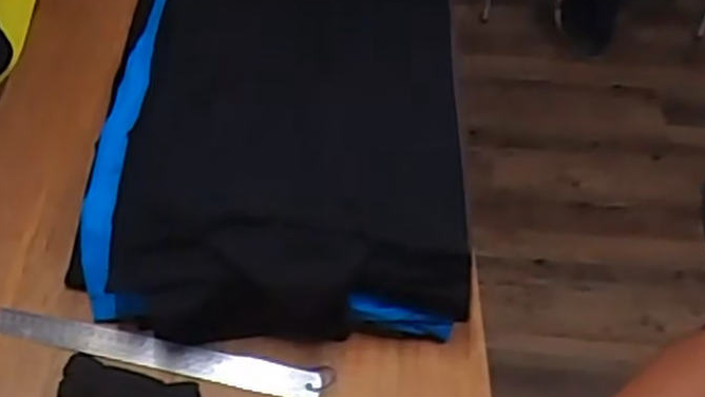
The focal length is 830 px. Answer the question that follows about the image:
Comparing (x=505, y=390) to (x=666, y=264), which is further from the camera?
(x=666, y=264)

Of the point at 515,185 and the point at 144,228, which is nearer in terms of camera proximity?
the point at 144,228

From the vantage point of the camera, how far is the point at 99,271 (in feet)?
2.64

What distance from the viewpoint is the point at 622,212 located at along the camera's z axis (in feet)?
6.57

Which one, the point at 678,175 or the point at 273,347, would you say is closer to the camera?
the point at 273,347

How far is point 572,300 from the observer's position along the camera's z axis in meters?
1.84

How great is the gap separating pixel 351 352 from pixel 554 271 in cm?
115.0

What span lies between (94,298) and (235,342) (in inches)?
5.83

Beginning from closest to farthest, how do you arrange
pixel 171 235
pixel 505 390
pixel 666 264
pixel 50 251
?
pixel 171 235 < pixel 50 251 < pixel 505 390 < pixel 666 264

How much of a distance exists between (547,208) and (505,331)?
34.4cm

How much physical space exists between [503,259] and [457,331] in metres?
1.07

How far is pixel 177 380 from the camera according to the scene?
78.3 centimetres

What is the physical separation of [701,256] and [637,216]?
0.513 ft

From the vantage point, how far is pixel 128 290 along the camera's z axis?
0.75 m

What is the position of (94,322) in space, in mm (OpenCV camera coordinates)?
(-255, 122, 804)

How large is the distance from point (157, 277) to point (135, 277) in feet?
0.07

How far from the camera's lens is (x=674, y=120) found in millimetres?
2202

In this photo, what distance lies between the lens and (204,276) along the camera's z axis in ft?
2.42

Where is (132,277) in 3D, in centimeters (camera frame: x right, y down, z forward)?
(-20.2, 7.2, 74.7)

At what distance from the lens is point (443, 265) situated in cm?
77.3

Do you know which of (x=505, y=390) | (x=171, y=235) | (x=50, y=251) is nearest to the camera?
(x=171, y=235)

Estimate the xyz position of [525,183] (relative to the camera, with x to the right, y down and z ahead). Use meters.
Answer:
(0.402, -0.039, 1.987)

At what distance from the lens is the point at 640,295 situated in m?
1.89
